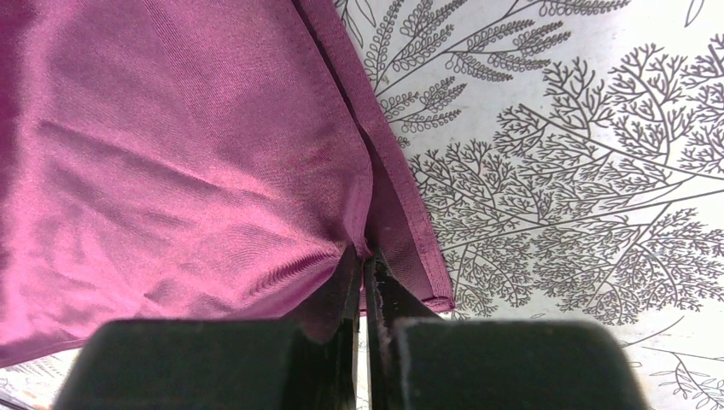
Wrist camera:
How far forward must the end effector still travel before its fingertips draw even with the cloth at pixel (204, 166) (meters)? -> 0.021
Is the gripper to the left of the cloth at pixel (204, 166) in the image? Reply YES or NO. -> NO.
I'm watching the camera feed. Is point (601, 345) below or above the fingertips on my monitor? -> Below.
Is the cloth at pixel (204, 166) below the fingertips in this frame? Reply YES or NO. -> NO.
